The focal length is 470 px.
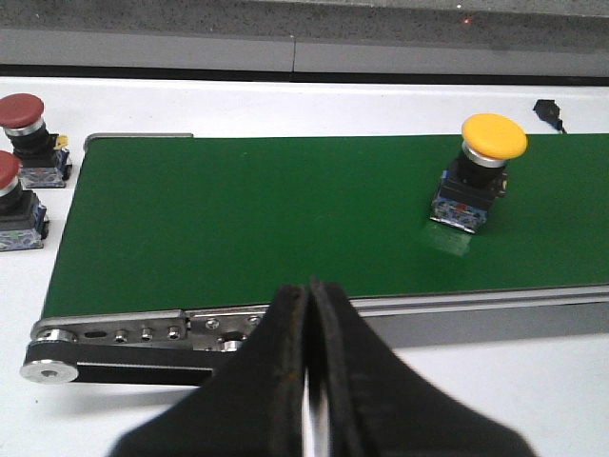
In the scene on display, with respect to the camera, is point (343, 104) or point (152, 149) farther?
point (343, 104)

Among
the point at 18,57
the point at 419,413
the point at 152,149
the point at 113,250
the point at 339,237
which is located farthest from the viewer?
the point at 18,57

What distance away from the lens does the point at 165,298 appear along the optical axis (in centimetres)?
26.9

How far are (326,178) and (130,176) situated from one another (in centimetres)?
14.0

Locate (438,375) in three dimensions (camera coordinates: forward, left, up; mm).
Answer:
(328, -93, -117)

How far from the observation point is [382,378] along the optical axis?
7.3cm

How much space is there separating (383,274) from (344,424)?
233mm

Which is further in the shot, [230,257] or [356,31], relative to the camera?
[356,31]

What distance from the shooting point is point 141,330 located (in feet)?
0.864

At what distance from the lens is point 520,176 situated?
1.201ft

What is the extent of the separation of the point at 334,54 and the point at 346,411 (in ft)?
1.672

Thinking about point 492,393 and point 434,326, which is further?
point 434,326

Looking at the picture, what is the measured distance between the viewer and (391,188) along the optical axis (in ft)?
1.133

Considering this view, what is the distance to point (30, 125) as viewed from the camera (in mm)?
357

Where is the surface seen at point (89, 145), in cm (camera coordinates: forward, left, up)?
(34.8, 16.0, 4.6)

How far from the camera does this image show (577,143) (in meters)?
0.399

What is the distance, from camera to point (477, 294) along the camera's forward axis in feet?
0.964

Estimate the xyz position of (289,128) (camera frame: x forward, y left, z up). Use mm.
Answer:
(492, 17, 84)

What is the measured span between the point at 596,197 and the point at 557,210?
4.0 centimetres

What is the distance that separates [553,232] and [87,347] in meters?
0.305

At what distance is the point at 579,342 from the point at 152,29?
478 millimetres

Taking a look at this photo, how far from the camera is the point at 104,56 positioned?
1.669 feet

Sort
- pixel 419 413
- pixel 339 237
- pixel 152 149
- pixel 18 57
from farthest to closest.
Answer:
1. pixel 18 57
2. pixel 152 149
3. pixel 339 237
4. pixel 419 413
